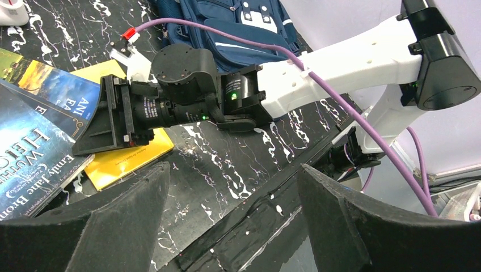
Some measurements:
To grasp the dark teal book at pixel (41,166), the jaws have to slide left.
